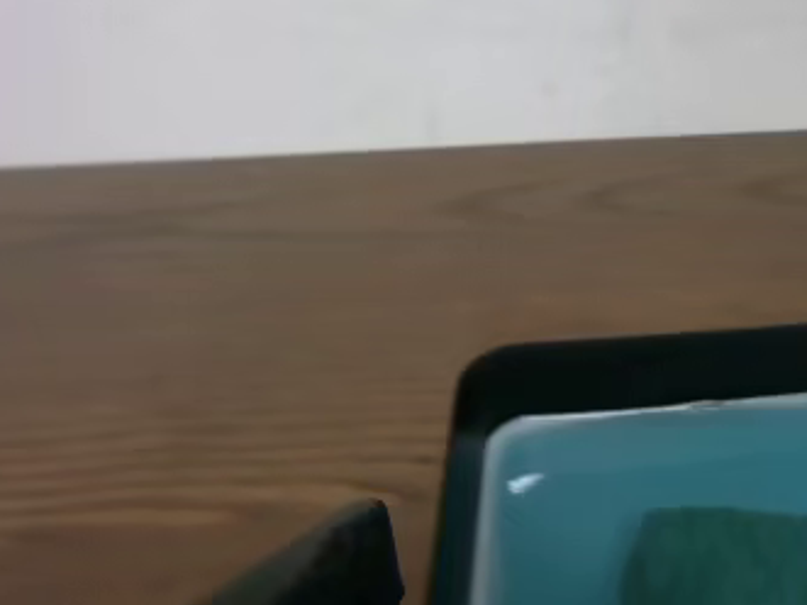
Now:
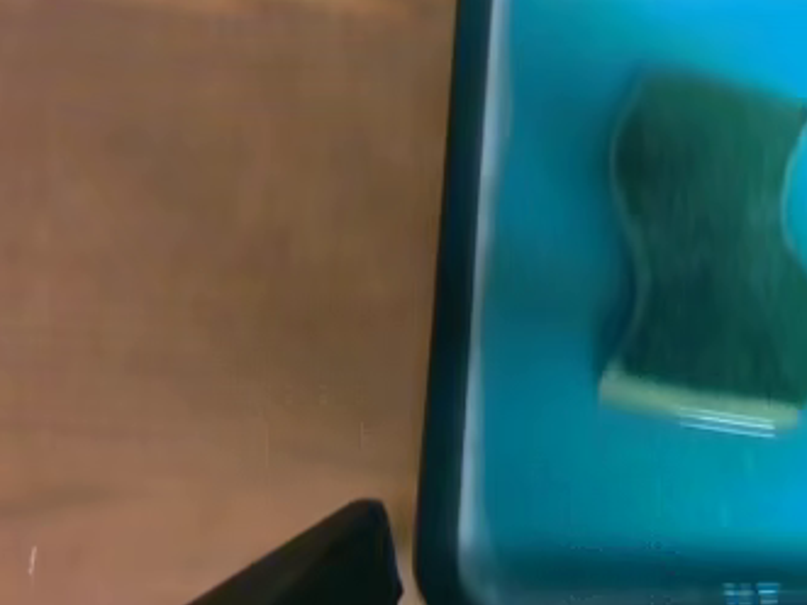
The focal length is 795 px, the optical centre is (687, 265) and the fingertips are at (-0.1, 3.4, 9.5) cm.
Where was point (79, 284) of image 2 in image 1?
out of view
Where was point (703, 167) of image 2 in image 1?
[718, 594]
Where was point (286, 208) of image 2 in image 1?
out of view
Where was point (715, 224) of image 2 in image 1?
out of view
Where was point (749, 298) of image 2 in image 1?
out of view
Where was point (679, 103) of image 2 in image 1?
[681, 532]
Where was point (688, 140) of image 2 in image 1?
[697, 566]
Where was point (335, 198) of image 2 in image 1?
out of view
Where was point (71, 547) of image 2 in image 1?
out of view
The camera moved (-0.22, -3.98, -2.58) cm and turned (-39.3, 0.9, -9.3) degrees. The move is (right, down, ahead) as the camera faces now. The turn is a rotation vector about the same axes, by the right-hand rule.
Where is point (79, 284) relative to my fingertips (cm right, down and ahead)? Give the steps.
In image 1: out of view, so can't triangulate
Estimated depth: about 26.5 cm
Right of the camera: about -20.6 cm
Down from the camera: about 0.6 cm
Offset = (right, down, depth) - fingertips = (-20.6, 0.6, 26.5) - (-0.1, 3.4, 9.5) = (-20.5, -2.8, 17.0) cm
Is that point where the fingertips would close? no
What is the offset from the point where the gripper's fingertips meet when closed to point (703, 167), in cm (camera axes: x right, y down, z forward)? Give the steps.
In image 1: (718, 594)
Lens distortion: small
Without the rotation = (718, 594) rotated by (39.3, -0.9, 9.3) degrees = (697, 27)
Shift in y = 27 - 167 = -140 px
Pixels from centre = 27 - 265 = -238 px
Depth = (focal length * move down - pixels from centre * move ahead) / shift = (795 * (-3.98) - (-238) * (-2.58)) / (-140) = (-3164.1 - 614.04) / (-140) = -3778.14 / (-140) = 27.0 cm
Right of the camera = (x - centre x) * depth / focal length = (703 - 687) * 27.0 / 795 = 0.5 cm
Down from the camera = (y - centre y) * depth / focal length = (167 - 265) * 27.0 / 795 = -3.3 cm
Offset = (right, down, depth) - fingertips = (0.5, -3.3, 27.0) - (-0.1, 3.4, 9.5) = (0.6, -6.7, 17.5) cm
Is that point where the fingertips would close? no
